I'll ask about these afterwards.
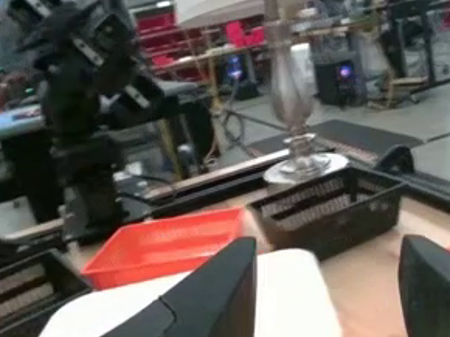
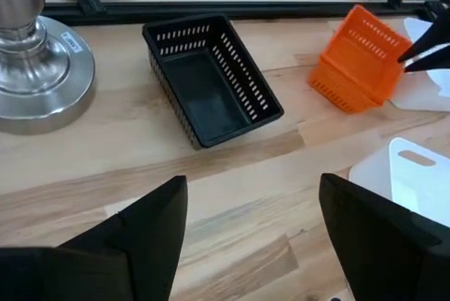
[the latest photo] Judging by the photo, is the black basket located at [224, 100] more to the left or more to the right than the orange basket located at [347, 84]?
left

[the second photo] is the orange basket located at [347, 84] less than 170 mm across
yes

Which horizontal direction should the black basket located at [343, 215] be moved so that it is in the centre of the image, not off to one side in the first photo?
left

